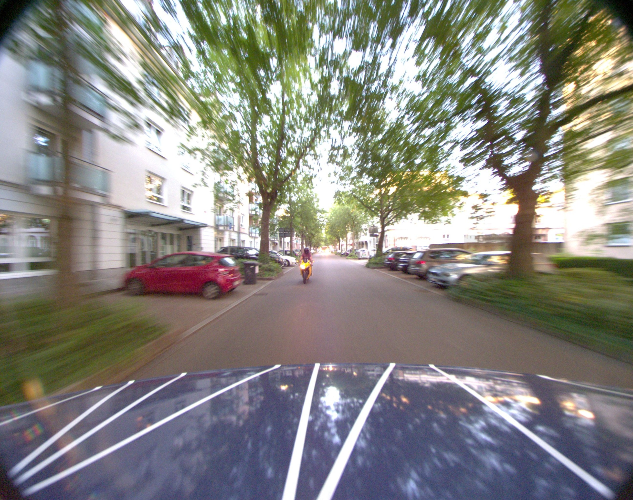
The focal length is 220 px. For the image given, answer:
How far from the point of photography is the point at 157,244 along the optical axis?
14302 millimetres

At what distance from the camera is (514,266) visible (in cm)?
561

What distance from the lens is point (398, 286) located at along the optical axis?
32.8 ft

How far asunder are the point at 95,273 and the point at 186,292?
5213 millimetres

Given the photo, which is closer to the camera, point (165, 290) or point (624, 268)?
point (165, 290)

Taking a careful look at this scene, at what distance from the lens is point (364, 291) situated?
883 centimetres

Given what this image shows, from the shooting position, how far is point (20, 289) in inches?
266

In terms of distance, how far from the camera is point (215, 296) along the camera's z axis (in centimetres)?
693

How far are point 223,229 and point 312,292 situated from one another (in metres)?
13.6

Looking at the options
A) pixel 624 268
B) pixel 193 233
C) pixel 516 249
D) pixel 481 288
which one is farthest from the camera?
pixel 193 233

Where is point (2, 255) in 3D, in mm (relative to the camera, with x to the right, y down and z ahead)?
(-9282, 85, 6551)

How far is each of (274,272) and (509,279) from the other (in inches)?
397

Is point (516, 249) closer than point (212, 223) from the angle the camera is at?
Yes

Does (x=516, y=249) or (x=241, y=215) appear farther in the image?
(x=241, y=215)

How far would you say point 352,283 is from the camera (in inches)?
427

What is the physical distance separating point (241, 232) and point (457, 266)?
22003 mm

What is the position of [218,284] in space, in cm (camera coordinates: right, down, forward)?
(-311, 101, 697)

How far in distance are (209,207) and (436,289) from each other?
17218 mm

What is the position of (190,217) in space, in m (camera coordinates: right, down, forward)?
(-8.90, -2.44, 15.53)

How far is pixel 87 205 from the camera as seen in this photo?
8110mm

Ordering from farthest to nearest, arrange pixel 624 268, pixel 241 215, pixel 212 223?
pixel 241 215
pixel 212 223
pixel 624 268

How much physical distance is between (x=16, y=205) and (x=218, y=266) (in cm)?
619

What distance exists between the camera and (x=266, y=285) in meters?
10.7
